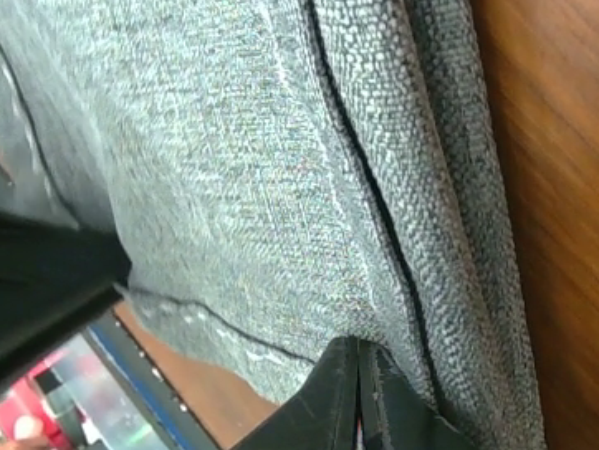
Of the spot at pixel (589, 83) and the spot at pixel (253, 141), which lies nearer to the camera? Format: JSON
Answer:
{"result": "spot at pixel (589, 83)"}
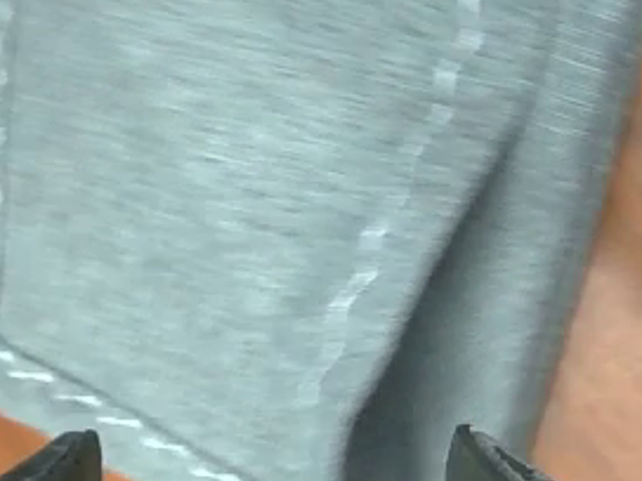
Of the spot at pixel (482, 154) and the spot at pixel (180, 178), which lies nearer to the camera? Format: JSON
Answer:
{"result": "spot at pixel (482, 154)"}
